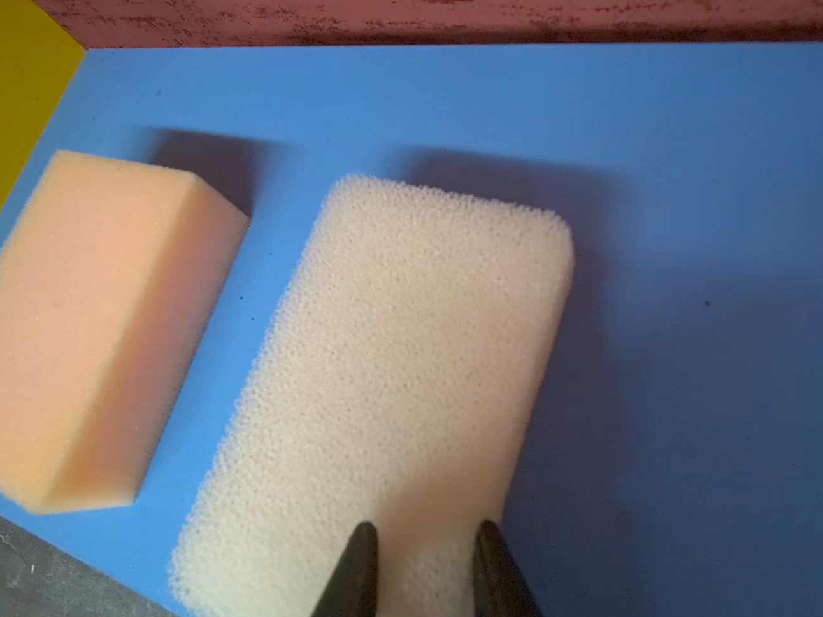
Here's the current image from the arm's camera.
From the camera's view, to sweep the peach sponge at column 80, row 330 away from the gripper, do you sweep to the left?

Yes

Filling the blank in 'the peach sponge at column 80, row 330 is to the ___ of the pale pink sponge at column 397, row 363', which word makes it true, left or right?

Left

